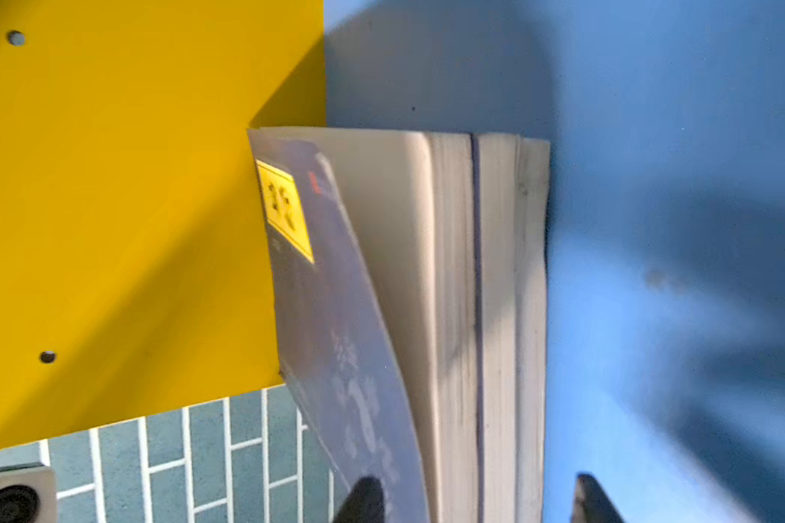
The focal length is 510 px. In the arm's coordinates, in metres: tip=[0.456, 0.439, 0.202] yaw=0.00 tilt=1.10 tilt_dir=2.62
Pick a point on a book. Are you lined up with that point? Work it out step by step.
Book: pixel (402, 216)
Spot straight below the gripper: (609, 450)
Gap right in the image ≈ -0.024 m
Gap up in the image ≈ 0.050 m
Image right, in the arm's axes = (cos(yaw), sin(yaw)) = (cos(0.00), sin(0.00)) = (1.000, 0.000)
Image up, in the arm's axes = (-sin(yaw), cos(yaw)) = (0.000, 1.000)
Move = gap right × image right + gap up × image up = -0.024 × (1.000, 0.000) + 0.050 × (0.000, 1.000) = (-0.024, 0.050) m
Goal = tip + move = (0.456, 0.439) + (-0.024, 0.050) = (0.432, 0.489) m
Length of the move = √((-0.024)² + 0.050²) = 0.055 m
Lined up (within 0.02 m)? 0.055 ≥ 0.02, so no
